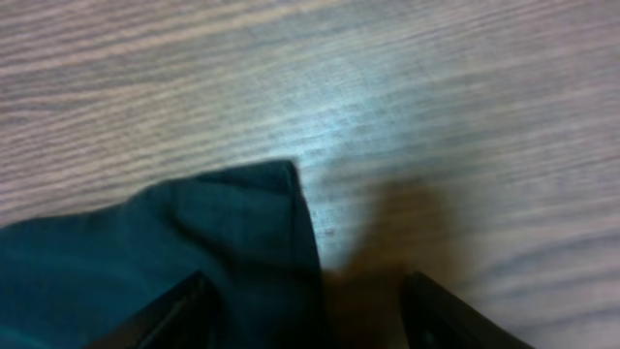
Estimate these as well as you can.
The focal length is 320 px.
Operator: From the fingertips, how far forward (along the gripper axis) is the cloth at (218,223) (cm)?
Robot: 1.8 cm
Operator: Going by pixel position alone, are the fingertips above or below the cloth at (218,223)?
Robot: below
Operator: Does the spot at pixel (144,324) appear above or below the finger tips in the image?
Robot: below
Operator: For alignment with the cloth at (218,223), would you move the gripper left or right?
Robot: left
